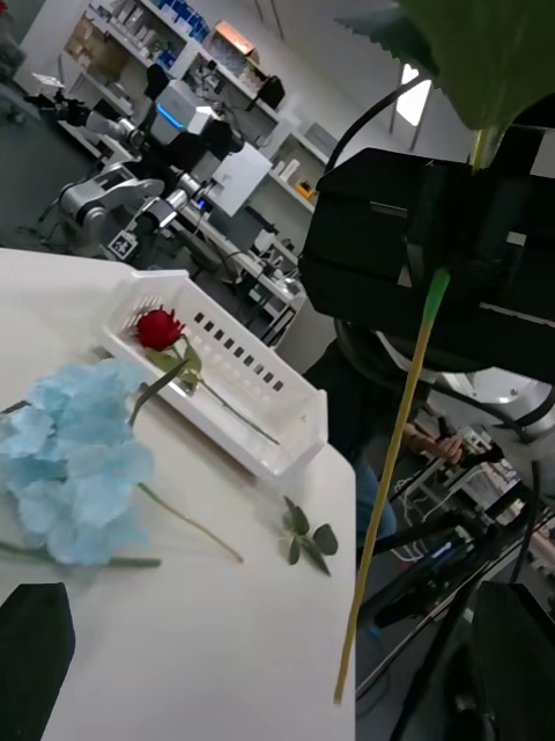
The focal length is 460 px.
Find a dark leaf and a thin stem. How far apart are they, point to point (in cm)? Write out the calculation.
Dark leaf: pixel (324, 538), depth ~ 66.3 cm
Thin stem: pixel (168, 507), depth ~ 49.0 cm
Gap in the image plane ~ 21.2 cm
Depth gap = 66.3 - 49.0 = 17.3 cm
Distance = sqrt(gap in the image plane**2 + depth gap**2) = sqrt(21.2**2 + 17.3**2) = 27.4 cm
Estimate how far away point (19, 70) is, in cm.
577.0
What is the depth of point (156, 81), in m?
2.019
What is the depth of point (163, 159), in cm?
208.9
